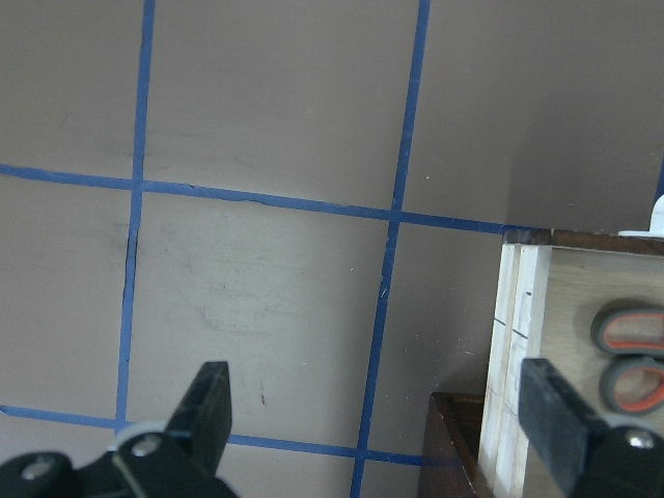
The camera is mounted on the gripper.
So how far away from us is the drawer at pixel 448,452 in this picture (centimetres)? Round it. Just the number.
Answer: 38
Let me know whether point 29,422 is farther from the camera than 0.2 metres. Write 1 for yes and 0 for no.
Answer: 1
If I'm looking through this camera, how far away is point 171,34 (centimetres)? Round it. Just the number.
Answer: 43
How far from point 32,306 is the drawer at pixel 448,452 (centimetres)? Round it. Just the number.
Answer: 40
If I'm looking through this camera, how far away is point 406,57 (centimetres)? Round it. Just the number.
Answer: 43
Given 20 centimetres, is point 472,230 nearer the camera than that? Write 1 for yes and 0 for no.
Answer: 0
